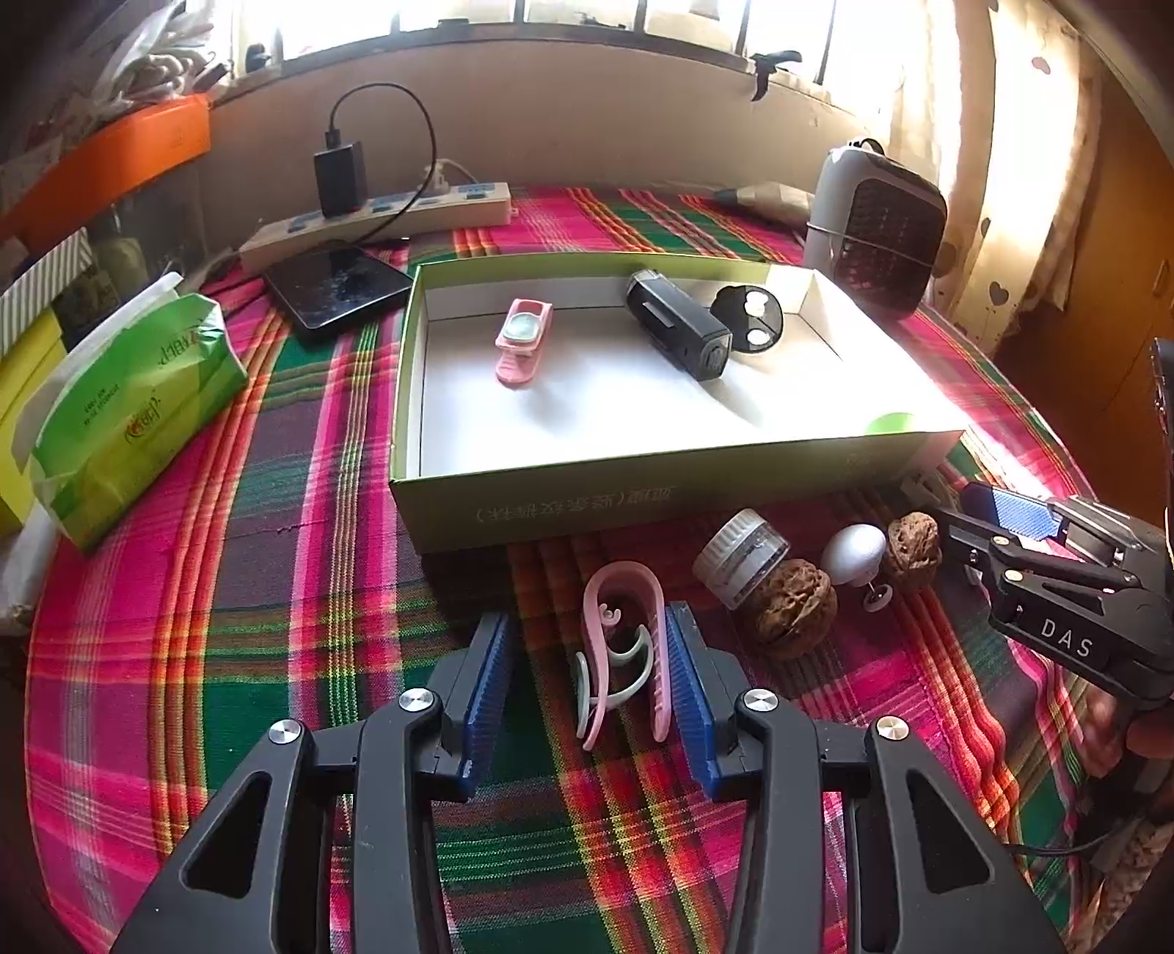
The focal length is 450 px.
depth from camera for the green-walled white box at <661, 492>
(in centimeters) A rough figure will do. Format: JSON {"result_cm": 14}
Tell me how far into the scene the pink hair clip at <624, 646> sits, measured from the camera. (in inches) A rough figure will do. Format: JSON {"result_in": 5}
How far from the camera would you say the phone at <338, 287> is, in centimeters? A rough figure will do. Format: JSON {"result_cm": 24}
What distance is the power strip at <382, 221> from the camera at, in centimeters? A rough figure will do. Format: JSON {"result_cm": 30}
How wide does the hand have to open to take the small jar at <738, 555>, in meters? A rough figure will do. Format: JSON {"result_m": 0.03}
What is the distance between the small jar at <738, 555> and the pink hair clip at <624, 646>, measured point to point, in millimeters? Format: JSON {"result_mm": 42}
